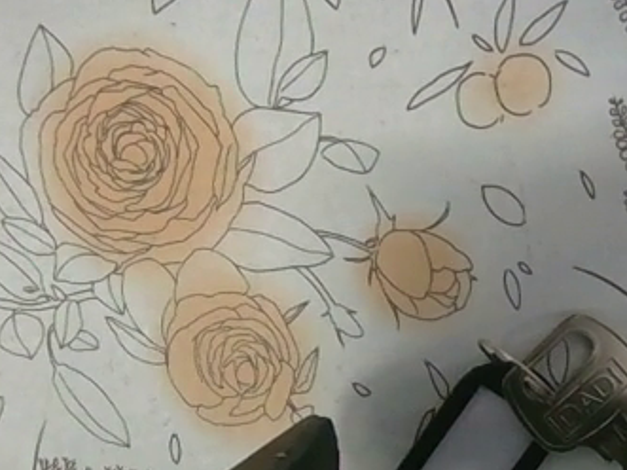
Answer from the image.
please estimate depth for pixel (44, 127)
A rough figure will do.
17 cm.

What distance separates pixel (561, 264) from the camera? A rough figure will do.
14 cm.

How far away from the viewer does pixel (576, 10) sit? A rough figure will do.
14 cm.

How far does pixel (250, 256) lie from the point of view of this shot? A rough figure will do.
16 cm.

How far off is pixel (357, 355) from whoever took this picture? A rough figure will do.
16 cm.

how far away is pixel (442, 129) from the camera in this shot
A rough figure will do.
15 cm.

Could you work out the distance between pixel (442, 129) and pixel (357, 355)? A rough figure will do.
4 cm.

